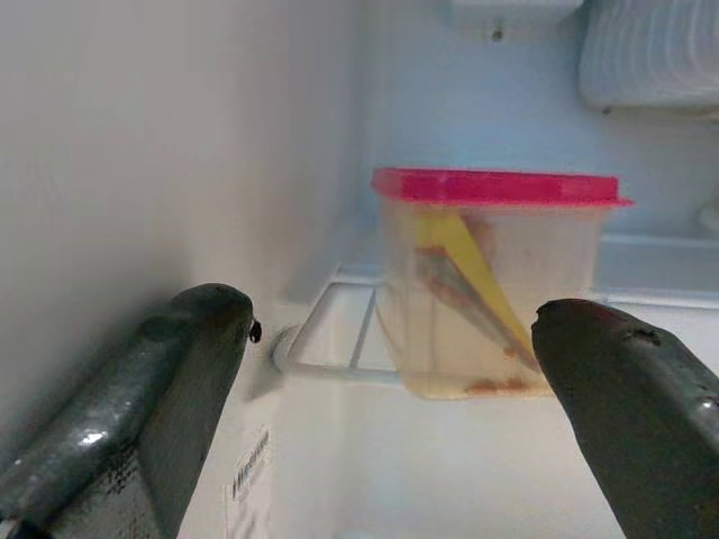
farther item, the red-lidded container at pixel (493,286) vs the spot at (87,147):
red-lidded container at pixel (493,286)
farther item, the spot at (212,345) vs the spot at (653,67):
spot at (653,67)
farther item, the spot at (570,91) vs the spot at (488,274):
spot at (570,91)
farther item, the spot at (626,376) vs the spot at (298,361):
spot at (298,361)
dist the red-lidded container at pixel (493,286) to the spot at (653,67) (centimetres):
18.8
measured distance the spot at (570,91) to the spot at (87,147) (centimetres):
34.3
